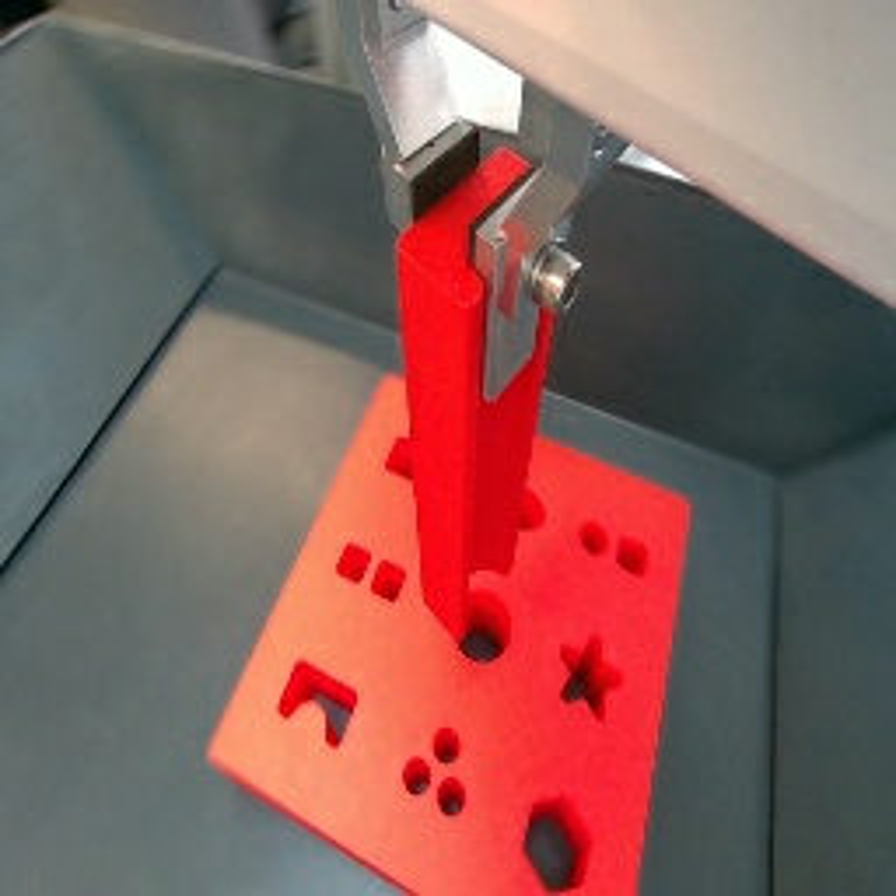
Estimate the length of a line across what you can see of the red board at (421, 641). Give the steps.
Physical span ≈ 22.9 cm
Edges: (285, 585), (657, 739)
Span in the image = √((657 − 285)² + (739 − 585)²) = 403 px
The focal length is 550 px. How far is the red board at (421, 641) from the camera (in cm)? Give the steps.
Distance = focal length × physical span / span in the image = 550 × 22.9 / 403 = 31.3 cm
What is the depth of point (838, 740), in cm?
31.4
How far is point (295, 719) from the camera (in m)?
0.308
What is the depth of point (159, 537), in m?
0.417
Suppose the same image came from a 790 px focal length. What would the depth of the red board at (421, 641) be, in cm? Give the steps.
Distance = focal length × physical span / span in the image = 790 × 22.9 / 403 = 44.9 cm
